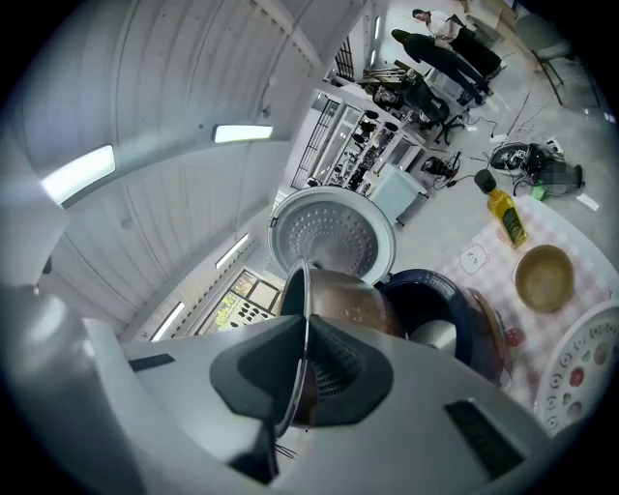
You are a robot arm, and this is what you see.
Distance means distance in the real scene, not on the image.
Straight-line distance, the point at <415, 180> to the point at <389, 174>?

approx. 0.36 metres

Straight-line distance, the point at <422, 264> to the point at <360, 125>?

approx. 2.62 metres

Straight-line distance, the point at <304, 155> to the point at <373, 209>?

approx. 4.25 metres

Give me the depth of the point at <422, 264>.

approx. 1.28 metres

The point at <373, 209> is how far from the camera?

approx. 0.23 metres

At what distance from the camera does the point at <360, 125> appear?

approx. 2.19 metres

